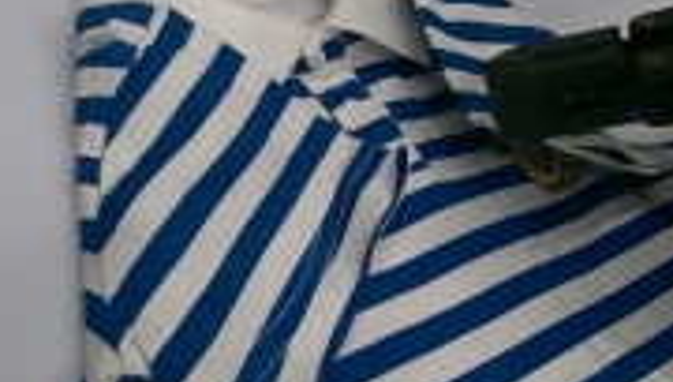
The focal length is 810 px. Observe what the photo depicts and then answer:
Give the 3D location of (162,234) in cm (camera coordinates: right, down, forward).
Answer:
(-4.5, 1.1, 20.8)

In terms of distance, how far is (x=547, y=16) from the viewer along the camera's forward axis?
374mm

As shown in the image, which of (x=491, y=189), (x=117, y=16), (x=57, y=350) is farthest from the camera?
(x=491, y=189)

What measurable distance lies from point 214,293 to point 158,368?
2.8 centimetres

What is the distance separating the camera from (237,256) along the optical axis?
8.59 inches

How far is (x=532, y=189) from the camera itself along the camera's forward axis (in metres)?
0.30

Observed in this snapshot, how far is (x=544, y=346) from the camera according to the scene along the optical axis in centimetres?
25.6

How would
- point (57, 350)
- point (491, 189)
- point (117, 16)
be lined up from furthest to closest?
point (491, 189)
point (117, 16)
point (57, 350)

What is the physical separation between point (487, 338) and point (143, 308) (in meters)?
0.11

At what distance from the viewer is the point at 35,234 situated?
209mm

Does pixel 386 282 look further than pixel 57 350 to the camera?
Yes

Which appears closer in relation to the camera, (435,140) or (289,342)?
(289,342)

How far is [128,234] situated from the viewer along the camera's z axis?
205 mm

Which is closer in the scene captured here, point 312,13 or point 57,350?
point 57,350

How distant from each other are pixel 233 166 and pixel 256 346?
0.185ft

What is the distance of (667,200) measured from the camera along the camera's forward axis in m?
0.32

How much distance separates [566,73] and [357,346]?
0.10m

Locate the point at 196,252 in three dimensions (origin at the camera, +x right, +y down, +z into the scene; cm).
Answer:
(-3.7, 1.6, 21.0)

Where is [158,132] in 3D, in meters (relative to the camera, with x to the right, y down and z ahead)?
(-0.050, -0.016, 0.226)

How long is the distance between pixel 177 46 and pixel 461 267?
112 millimetres

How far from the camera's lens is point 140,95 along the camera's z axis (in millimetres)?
228

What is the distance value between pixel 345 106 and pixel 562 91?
7.2 cm

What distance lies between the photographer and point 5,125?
0.23 metres
